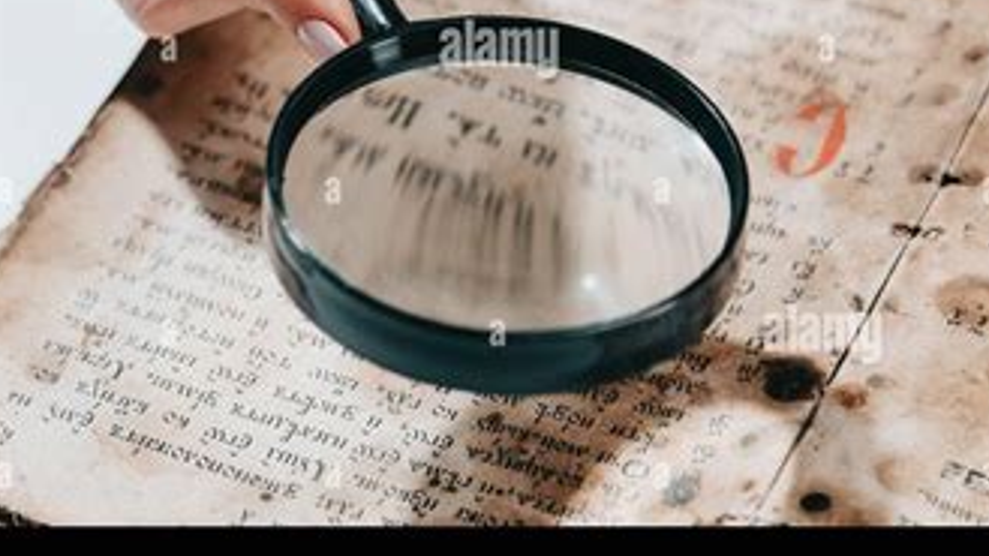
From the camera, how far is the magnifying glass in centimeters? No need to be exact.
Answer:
Looks like 55 cm.
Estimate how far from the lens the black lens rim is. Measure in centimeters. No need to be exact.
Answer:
Maybe 50 cm.
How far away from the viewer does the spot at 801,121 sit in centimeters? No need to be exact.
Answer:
The depth is 63 cm.
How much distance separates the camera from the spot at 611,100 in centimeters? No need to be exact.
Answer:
Looks like 56 cm.
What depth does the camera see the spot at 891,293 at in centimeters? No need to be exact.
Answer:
59 cm or so.
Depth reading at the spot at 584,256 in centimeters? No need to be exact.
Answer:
53 cm.
